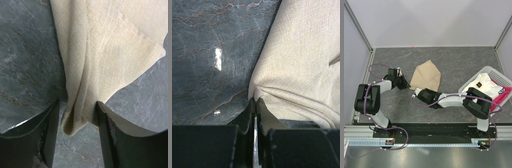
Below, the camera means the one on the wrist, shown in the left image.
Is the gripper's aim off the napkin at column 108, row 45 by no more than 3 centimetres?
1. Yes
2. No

2

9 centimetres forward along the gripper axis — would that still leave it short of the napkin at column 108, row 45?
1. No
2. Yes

1

